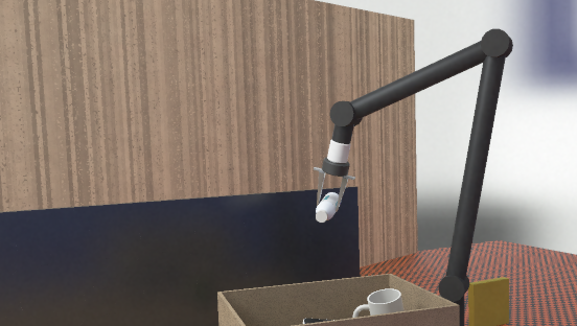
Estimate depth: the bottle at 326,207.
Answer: 1.57m.
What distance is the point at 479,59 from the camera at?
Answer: 1.40m.
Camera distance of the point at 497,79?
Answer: 1.39m.
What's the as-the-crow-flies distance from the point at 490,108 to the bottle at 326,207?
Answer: 0.47m.
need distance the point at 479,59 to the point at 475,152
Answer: 0.21m.
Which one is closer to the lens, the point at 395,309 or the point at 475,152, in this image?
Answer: The point at 395,309.
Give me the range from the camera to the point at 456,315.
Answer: 1.12m.
